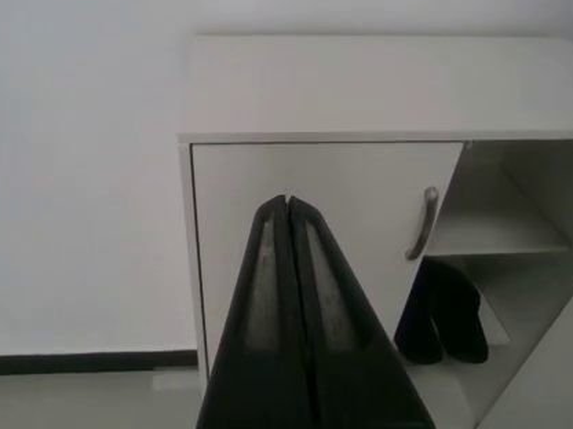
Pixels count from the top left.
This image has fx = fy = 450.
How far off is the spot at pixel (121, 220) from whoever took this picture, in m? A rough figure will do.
0.76
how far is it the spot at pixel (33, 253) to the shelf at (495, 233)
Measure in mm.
755
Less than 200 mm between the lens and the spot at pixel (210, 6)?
No
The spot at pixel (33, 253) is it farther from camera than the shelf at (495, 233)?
Yes
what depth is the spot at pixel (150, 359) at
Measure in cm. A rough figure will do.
100
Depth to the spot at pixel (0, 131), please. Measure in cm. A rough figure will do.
63
